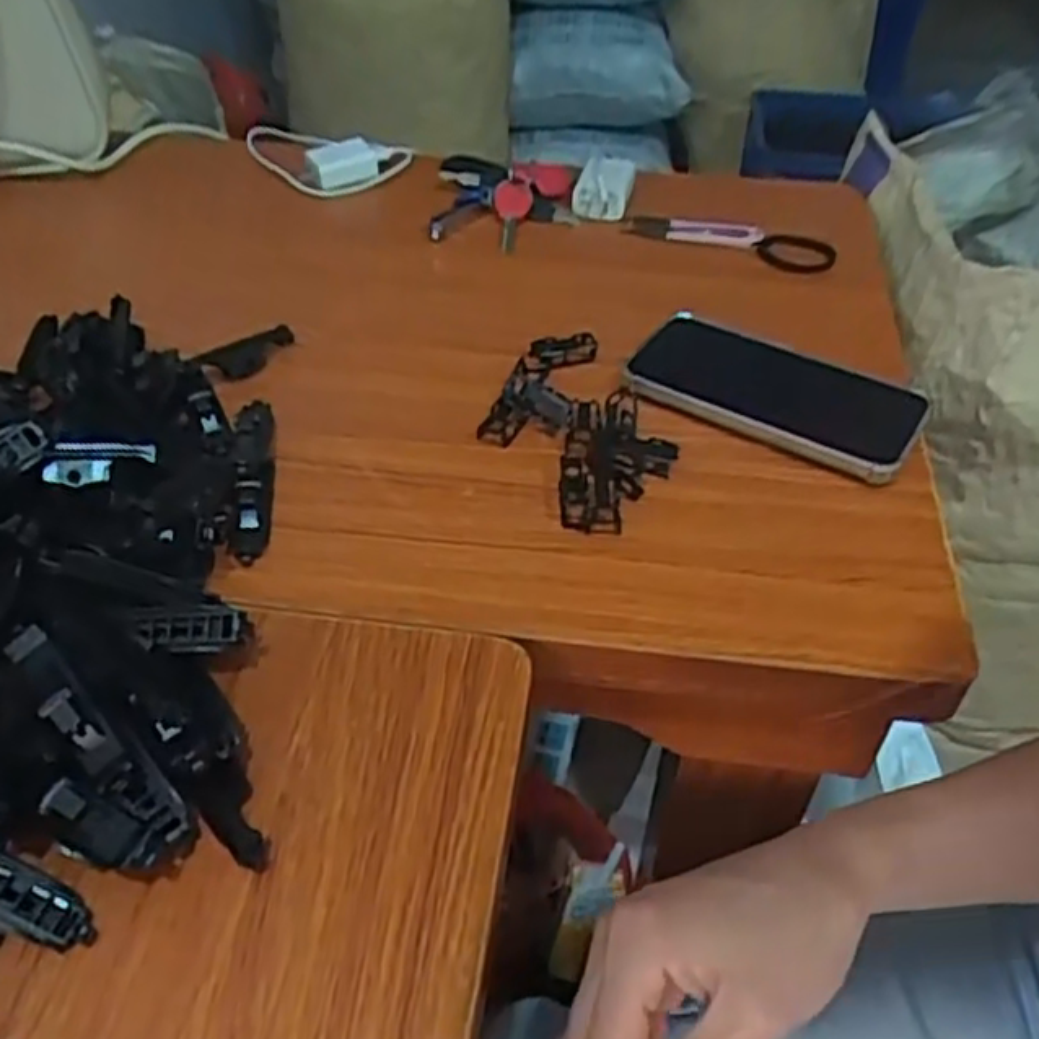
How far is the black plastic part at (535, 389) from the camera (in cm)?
58.1
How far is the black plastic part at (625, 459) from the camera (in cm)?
53.1
